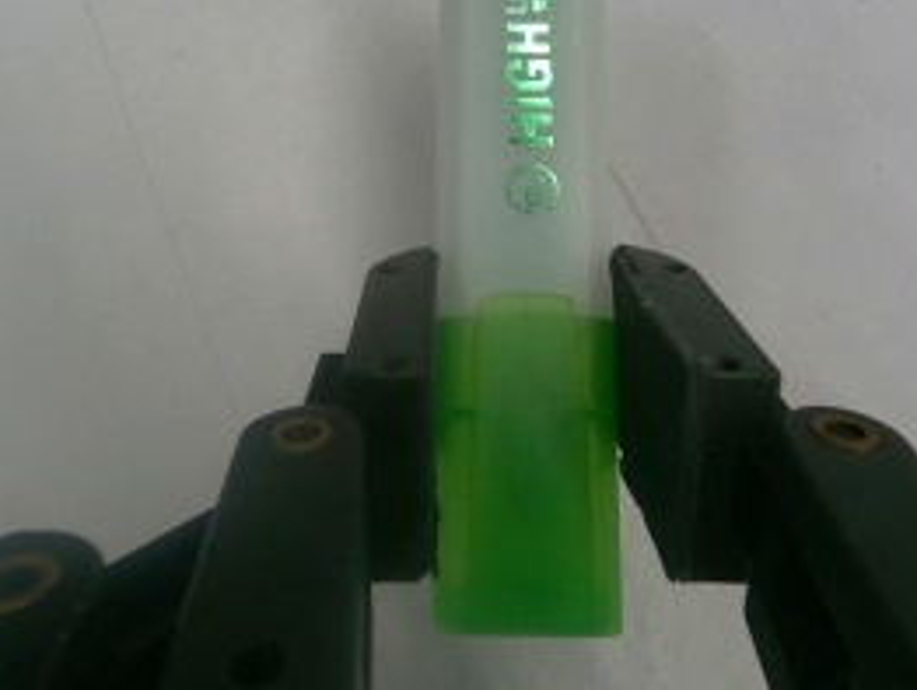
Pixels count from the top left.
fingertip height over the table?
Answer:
4.1 centimetres
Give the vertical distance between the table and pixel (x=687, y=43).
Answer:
0.0 centimetres
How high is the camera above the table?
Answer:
14.9 centimetres
